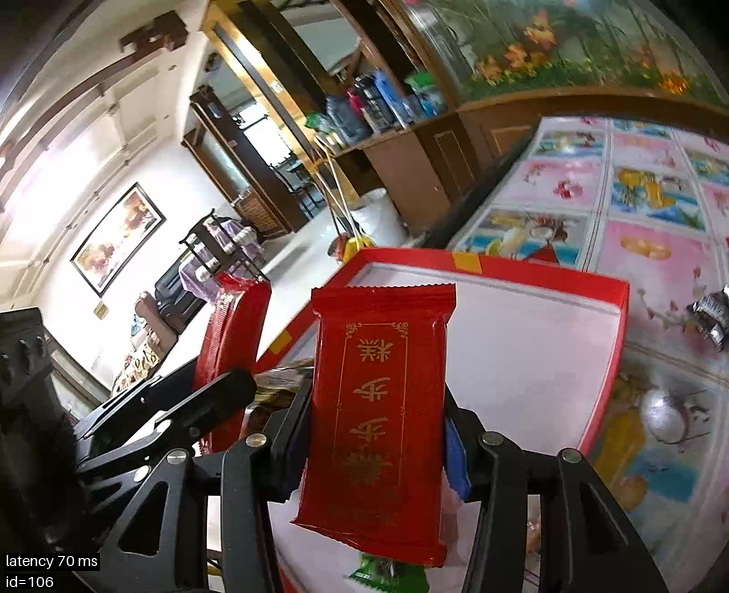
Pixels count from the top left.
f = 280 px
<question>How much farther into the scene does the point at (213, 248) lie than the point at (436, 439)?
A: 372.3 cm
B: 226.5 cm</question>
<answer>B</answer>
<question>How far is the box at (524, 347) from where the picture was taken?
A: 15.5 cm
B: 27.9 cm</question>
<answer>A</answer>
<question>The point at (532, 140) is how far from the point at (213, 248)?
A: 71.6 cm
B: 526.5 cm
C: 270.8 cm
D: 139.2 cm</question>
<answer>C</answer>
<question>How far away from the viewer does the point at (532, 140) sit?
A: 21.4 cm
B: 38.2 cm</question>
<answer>B</answer>
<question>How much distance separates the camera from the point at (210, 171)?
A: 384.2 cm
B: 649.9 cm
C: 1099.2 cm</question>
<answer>A</answer>
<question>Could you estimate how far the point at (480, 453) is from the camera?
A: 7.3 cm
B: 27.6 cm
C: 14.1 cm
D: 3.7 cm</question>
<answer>A</answer>
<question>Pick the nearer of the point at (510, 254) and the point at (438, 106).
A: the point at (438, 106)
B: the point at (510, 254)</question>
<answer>B</answer>
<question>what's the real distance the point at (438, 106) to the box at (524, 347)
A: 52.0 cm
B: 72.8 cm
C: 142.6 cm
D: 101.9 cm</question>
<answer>C</answer>
